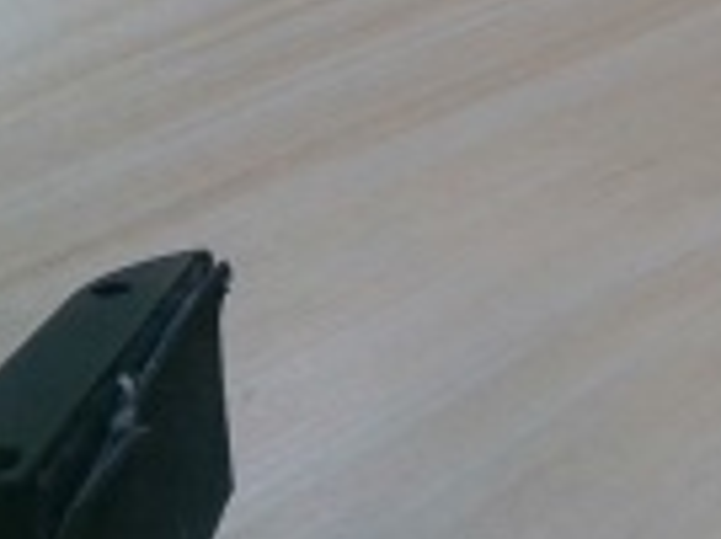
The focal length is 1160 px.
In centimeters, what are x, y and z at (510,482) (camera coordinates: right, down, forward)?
(2.2, 3.0, 16.5)

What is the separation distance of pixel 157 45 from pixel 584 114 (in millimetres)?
77

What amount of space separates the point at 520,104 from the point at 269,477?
3.46 inches

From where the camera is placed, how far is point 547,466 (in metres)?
0.17

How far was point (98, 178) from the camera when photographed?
180mm

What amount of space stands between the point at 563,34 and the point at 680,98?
26 millimetres

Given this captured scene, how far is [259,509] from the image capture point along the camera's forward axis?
15.5cm

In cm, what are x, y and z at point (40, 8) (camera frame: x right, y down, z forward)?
(-5.2, -4.3, 19.7)

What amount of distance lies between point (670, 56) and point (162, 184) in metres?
0.10

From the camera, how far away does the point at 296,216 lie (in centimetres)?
18.4

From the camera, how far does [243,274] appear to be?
0.577ft

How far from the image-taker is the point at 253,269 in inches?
6.95

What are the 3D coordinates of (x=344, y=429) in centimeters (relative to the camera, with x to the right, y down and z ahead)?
(-0.2, 2.2, 16.5)

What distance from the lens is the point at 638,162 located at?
207mm

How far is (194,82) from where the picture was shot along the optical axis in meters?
0.20

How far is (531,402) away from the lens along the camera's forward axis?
6.83 inches
